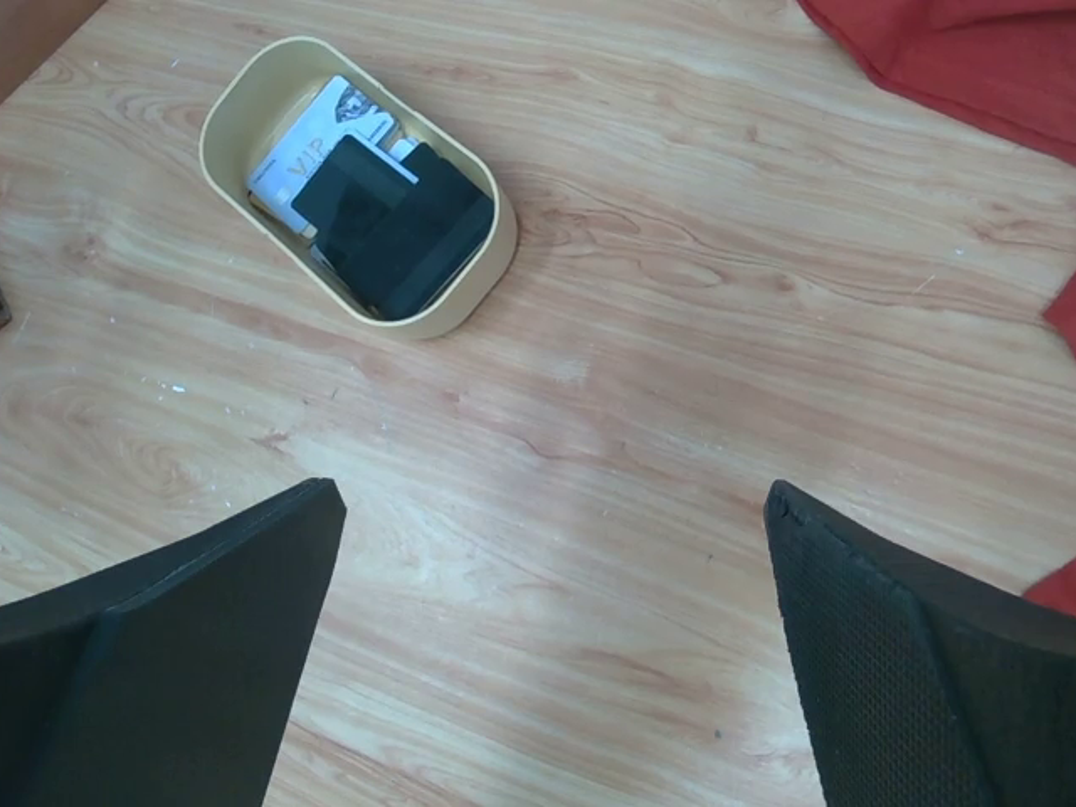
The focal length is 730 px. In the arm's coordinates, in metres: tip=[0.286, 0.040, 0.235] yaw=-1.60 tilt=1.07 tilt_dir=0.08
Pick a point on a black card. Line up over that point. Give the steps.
Black card: at (397, 227)
Going straight down, the gripper lands at: (651, 521)
Gap right in the picture ~ -0.134 m
Gap up in the picture ~ 0.159 m
Picture right, in the arm's axes = (cos(yaw), sin(yaw)) = (cos(-1.60), sin(-1.60)) = (-0.029, -1.000)
Picture up, in the arm's axes = (-sin(yaw), cos(yaw)) = (1.000, -0.029)
Move = gap right * picture right + gap up * picture up = -0.134 * (-0.029, -1.000) + 0.159 * (1.000, -0.029) = (0.163, 0.129) m
New position = tip + move = (0.286, 0.040) + (0.163, 0.129) = (0.449, 0.169) m
Distance to move = sqrt(0.163**2 + 0.129**2) = 0.208 m
Lined up to begin with (within 0.02 m)? 0.208 >= 0.02, so no
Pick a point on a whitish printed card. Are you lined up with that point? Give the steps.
Whitish printed card: at (313, 143)
Going straight down, the gripper lands at: (651, 521)
Gap right in the picture ~ -0.190 m
Gap up in the picture ~ 0.219 m
Picture right, in the arm's axes = (cos(yaw), sin(yaw)) = (cos(-1.60), sin(-1.60)) = (-0.029, -1.000)
Picture up, in the arm's axes = (-sin(yaw), cos(yaw)) = (1.000, -0.029)
Move = gap right * picture right + gap up * picture up = -0.190 * (-0.029, -1.000) + 0.219 * (1.000, -0.029) = (0.225, 0.184) m
New position = tip + move = (0.286, 0.040) + (0.225, 0.184) = (0.511, 0.224) m
Distance to move = sqrt(0.225**2 + 0.184**2) = 0.291 m
Lined up (within 0.02 m)? 0.291 >= 0.02, so no
